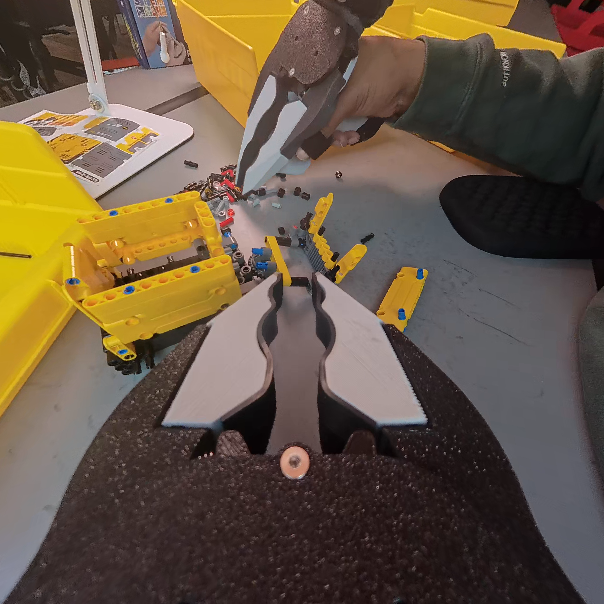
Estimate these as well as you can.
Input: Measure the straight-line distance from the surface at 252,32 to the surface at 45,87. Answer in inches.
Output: about 89.0 inches
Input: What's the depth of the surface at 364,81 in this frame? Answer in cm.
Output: about 21.8 centimetres
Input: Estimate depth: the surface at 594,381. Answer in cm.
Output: about 19.3 centimetres
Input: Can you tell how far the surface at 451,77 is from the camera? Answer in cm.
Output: about 22.4 centimetres
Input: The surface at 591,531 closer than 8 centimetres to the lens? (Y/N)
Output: N
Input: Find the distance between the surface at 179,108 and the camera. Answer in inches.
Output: about 15.6 inches
